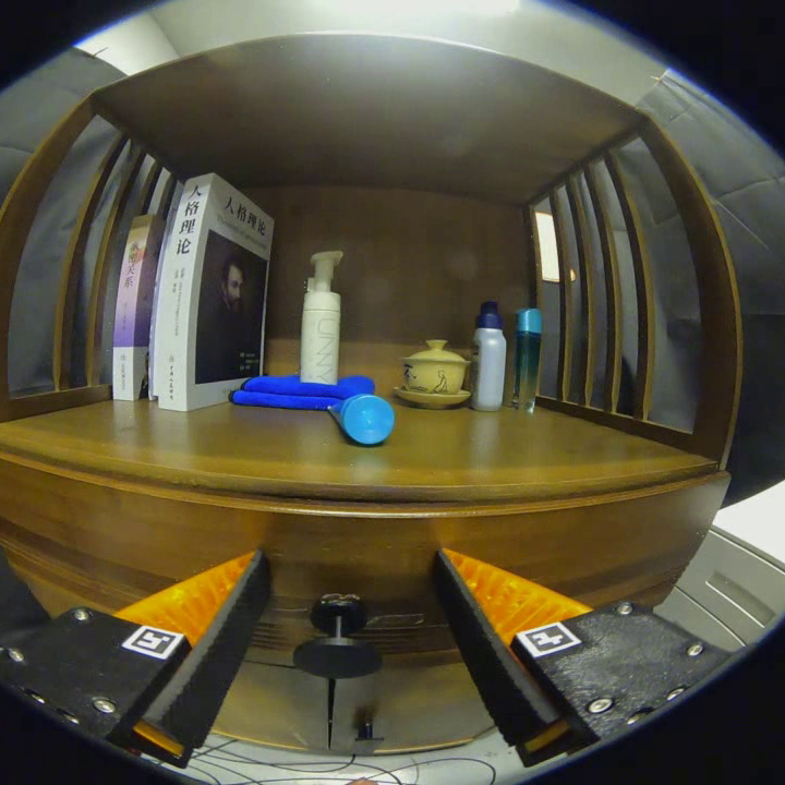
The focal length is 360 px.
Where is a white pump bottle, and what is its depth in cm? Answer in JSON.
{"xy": [322, 301], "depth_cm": 36.4}
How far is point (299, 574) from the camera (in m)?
0.137
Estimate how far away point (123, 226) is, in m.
0.276
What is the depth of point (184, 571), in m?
0.137
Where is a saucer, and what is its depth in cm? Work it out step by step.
Location: (429, 399)
Edge pixels: (399, 397), (466, 399)
Size in pixels = √((466 − 399)² + (399 − 397)²) = 67 px
True size ≈ 7.3 cm
Distance from the camera = focal length × true size / size in pixels = 360 × 7.3 / 67 = 39.2 cm
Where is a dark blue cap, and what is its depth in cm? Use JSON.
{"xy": [486, 319], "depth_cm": 36.1}
